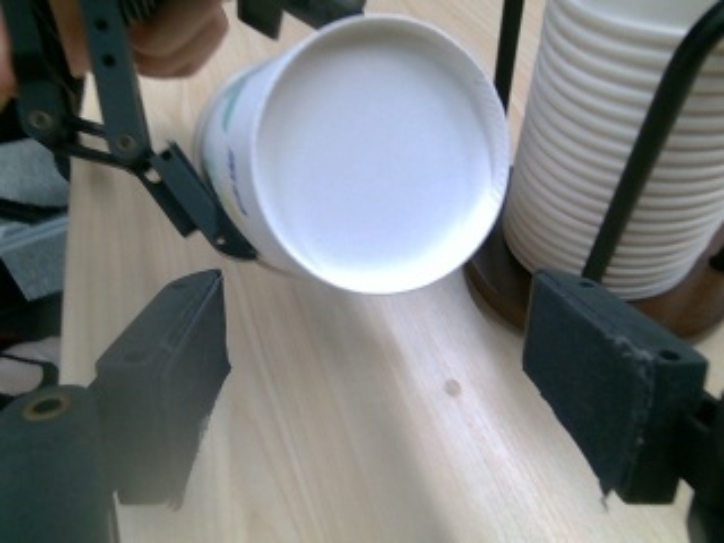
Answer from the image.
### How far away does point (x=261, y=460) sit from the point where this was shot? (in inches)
6.9 in

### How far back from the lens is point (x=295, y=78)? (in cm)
8.8 cm

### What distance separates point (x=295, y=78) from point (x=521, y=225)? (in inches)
5.0 in

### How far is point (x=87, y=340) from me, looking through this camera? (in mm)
211 mm

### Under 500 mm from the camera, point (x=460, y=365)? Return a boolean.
true

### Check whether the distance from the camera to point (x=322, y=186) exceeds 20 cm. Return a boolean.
false

